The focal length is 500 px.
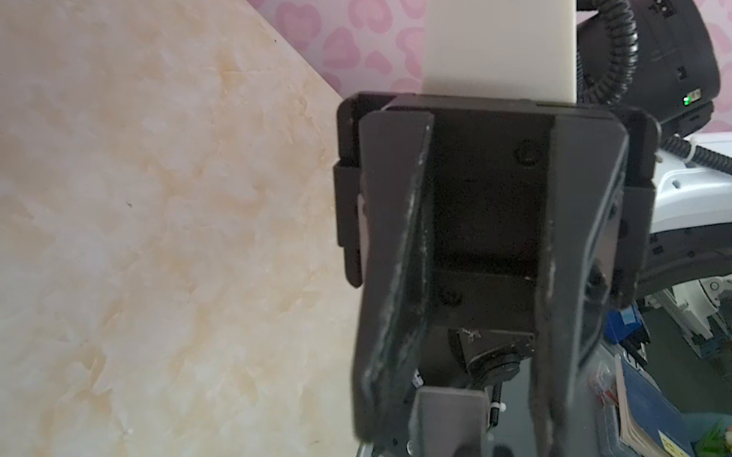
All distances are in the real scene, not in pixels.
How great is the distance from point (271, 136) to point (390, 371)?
497 mm

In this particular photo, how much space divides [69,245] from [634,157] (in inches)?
14.93

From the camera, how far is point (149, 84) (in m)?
0.503

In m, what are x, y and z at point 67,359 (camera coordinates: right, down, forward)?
(-0.176, 0.073, 0.369)

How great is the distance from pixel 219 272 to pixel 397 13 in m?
0.399

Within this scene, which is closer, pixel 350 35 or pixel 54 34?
pixel 54 34

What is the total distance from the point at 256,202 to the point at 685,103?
404 mm

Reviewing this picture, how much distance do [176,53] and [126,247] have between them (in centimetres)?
20.9

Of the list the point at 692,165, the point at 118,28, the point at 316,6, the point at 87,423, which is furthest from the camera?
the point at 316,6

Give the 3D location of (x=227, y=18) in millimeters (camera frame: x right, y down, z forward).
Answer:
(-151, -228, 615)

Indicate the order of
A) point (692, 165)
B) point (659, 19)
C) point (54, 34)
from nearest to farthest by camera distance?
1. point (659, 19)
2. point (692, 165)
3. point (54, 34)

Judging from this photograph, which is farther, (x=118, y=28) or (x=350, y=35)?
(x=350, y=35)

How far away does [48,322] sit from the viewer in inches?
14.65

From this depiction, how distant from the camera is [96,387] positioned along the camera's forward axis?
0.372 m

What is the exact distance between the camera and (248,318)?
1.504 feet

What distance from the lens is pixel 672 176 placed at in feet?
0.842

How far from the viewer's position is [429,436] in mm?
94

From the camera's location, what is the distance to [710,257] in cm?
31.8

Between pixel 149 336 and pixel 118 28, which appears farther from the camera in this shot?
pixel 118 28

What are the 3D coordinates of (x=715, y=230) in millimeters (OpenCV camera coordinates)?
(233, 2, 297)

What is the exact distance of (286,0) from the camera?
0.706 m

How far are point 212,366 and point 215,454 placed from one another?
5.8 cm

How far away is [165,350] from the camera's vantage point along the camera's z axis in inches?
16.01
